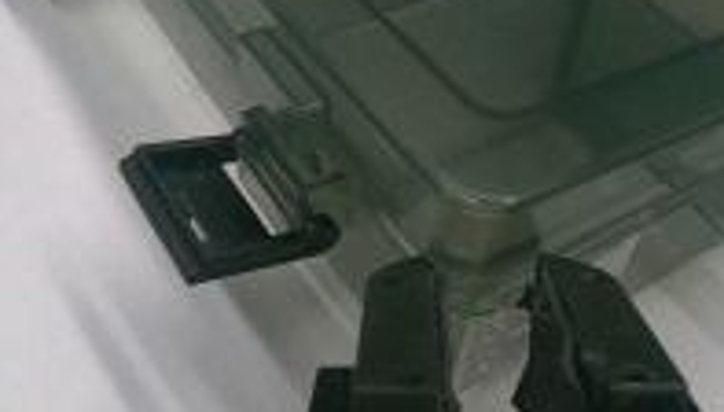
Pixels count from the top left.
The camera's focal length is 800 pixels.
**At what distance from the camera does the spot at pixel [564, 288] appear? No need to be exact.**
Its depth is about 3 inches.

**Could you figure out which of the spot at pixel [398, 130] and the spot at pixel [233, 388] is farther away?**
The spot at pixel [233, 388], I'd say.

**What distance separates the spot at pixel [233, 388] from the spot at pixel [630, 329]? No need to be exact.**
About 3 inches.

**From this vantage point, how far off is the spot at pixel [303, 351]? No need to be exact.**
It's roughly 6 inches from the lens.

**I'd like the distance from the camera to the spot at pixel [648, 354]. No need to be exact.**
3 inches from the camera.

